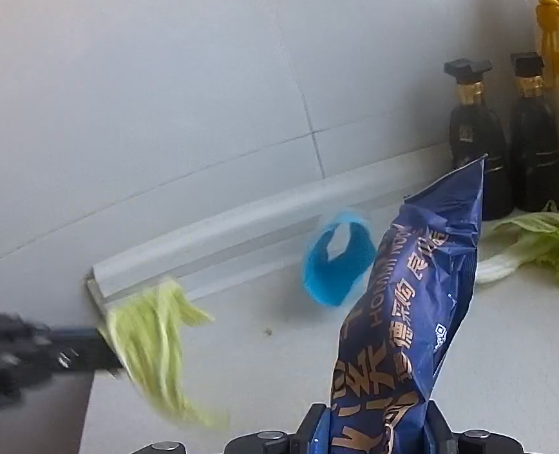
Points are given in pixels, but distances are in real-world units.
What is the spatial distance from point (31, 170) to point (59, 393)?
0.264 meters

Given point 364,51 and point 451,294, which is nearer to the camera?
point 451,294

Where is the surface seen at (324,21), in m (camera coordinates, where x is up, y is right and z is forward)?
(0.192, 0.033, 0.410)

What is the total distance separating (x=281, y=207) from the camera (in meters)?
0.450

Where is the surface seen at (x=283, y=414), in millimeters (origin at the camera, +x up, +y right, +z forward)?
(-118, 0, 285)

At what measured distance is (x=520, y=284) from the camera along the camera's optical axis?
1.050 feet

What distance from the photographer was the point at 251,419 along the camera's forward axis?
0.289 meters

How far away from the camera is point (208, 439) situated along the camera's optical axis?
285mm

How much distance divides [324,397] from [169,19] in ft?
1.134

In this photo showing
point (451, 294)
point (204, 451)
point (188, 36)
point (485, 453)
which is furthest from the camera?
point (188, 36)

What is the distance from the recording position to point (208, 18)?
400 millimetres

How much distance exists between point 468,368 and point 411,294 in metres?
0.184

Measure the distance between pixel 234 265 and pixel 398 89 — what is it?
0.759 ft

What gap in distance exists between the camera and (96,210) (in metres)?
0.441

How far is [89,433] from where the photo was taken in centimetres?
32.4

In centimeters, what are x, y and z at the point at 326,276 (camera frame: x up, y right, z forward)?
(-3.9, 3.7, 36.9)

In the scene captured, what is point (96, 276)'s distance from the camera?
1.464 feet

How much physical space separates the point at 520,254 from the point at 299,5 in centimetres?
29.5

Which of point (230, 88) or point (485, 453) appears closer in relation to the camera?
point (485, 453)

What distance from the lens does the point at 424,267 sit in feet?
0.402

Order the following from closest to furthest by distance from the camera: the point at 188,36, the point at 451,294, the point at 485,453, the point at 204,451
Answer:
the point at 485,453 < the point at 451,294 < the point at 204,451 < the point at 188,36

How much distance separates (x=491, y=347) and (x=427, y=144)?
243mm

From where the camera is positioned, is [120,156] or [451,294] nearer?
[451,294]
